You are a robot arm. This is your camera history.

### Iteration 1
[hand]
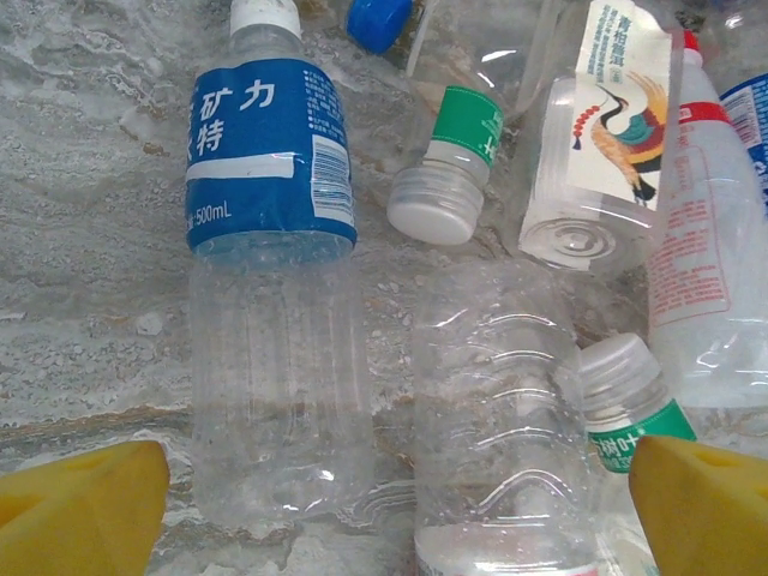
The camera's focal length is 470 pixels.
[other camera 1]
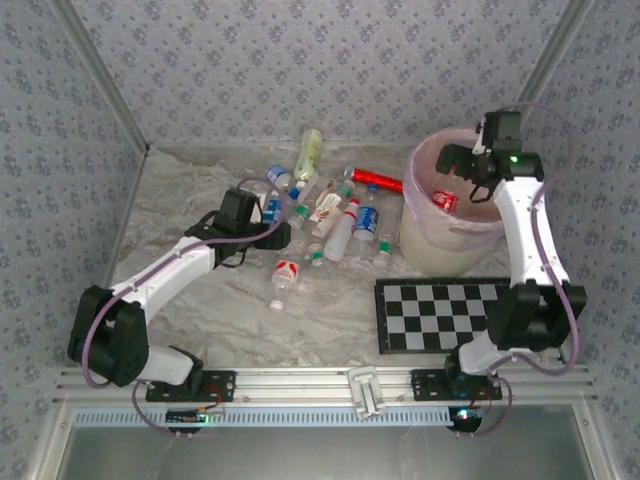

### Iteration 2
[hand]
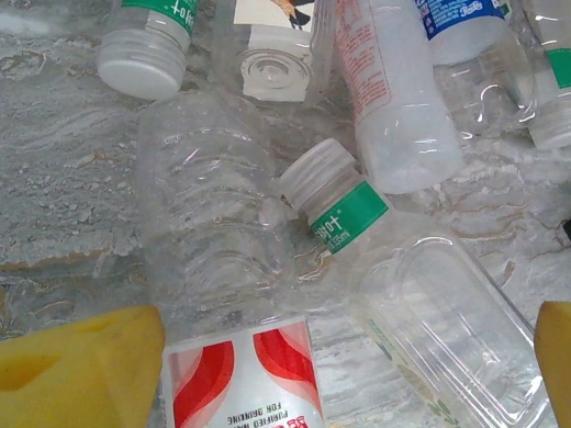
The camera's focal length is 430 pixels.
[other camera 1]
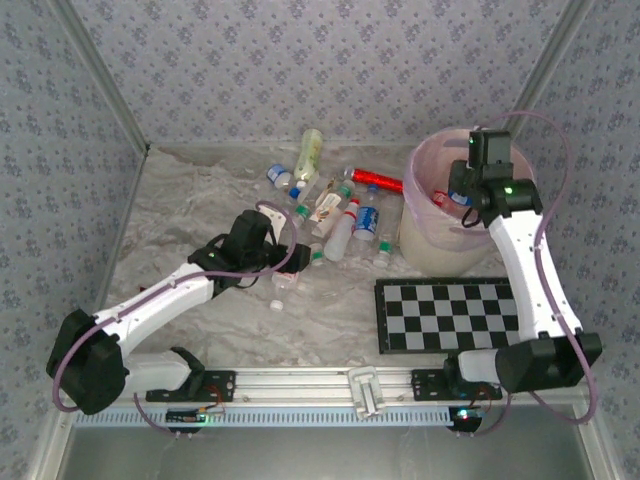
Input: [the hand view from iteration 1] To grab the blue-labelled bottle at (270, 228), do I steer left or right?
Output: left
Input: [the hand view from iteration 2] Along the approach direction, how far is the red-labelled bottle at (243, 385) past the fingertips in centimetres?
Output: 3.7
